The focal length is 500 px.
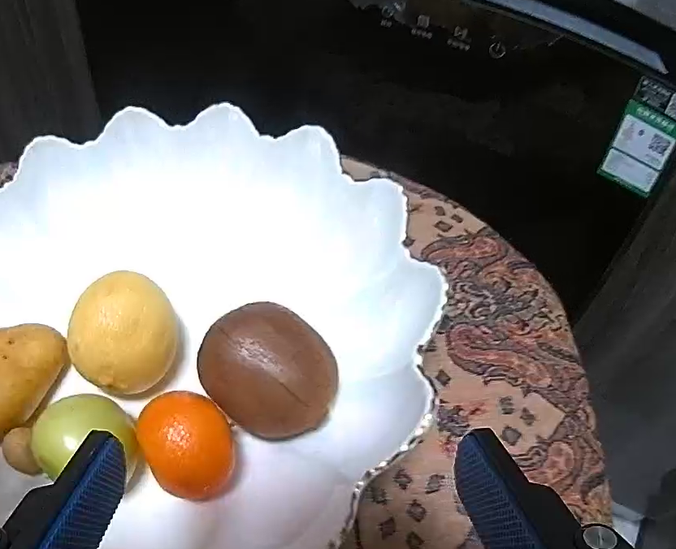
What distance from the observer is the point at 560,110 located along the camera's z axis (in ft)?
1.037

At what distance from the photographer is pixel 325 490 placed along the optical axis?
186mm

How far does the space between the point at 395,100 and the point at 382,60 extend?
3.5 centimetres

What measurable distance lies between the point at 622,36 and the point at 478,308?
20.6cm

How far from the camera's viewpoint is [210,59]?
0.433m

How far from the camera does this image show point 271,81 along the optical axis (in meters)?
0.422

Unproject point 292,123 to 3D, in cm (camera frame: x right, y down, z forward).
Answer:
(-4.0, -13.9, 44.7)

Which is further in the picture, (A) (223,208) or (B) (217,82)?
(B) (217,82)

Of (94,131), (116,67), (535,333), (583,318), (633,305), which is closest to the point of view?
(535,333)

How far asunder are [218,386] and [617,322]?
0.373 metres

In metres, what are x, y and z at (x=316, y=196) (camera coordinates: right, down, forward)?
(-0.012, -0.044, 0.279)

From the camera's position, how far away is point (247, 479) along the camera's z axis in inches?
8.40

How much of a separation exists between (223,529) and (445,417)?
125 mm

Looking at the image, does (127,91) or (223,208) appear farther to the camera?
(127,91)

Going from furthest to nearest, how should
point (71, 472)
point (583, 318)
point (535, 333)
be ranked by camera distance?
point (583, 318)
point (535, 333)
point (71, 472)

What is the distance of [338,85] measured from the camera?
0.395 m

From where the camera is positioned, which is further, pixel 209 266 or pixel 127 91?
pixel 127 91

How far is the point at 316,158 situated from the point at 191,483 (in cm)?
18.5

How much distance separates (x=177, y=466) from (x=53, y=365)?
0.321 feet

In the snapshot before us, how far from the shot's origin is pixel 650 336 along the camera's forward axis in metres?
0.398

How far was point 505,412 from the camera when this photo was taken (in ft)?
0.826

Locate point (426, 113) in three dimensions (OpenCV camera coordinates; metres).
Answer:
(0.071, -0.126, 0.375)

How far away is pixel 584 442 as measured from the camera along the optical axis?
243 millimetres
